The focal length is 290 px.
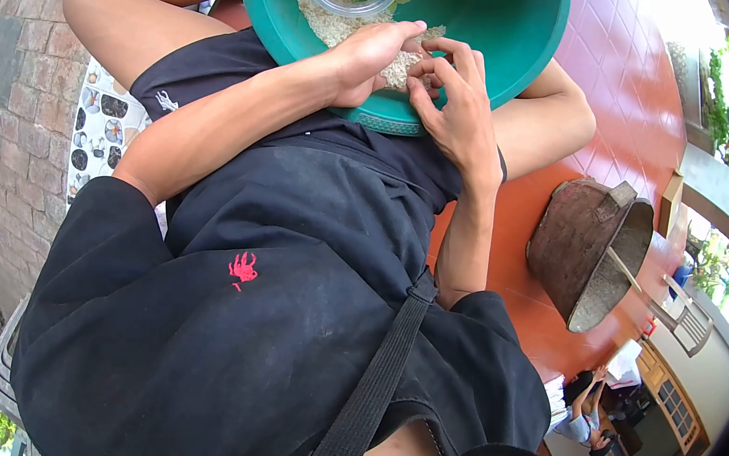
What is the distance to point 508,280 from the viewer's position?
677mm

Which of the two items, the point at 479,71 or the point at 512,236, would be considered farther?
the point at 512,236

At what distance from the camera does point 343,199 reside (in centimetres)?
25.3

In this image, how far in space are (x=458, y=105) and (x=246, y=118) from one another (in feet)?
0.644

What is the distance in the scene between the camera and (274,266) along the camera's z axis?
0.208 meters

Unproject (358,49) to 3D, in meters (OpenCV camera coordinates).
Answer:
(-0.001, -0.147, 0.207)

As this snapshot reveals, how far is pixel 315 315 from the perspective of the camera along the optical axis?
194mm

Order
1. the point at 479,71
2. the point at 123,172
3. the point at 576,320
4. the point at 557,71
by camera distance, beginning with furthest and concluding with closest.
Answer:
the point at 576,320, the point at 557,71, the point at 479,71, the point at 123,172

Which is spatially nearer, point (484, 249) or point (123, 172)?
point (123, 172)

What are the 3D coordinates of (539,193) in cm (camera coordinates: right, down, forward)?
(39.5, -7.1, 55.7)

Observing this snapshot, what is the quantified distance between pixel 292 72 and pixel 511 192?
50.9cm

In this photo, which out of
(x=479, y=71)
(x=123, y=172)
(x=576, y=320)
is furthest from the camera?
(x=576, y=320)

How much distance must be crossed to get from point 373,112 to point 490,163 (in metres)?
0.134

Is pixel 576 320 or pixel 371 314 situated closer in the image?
pixel 371 314

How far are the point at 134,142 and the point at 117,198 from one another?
0.076 metres

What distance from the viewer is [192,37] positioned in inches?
8.75

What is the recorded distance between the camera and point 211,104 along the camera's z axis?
21.1 centimetres

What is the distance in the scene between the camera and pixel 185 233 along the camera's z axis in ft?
0.780

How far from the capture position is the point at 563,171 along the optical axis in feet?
1.805

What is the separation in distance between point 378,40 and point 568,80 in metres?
0.370

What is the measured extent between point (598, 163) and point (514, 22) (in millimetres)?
551

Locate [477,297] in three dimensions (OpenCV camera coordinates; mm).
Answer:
(147, 90, 347)

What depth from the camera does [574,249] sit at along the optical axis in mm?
473
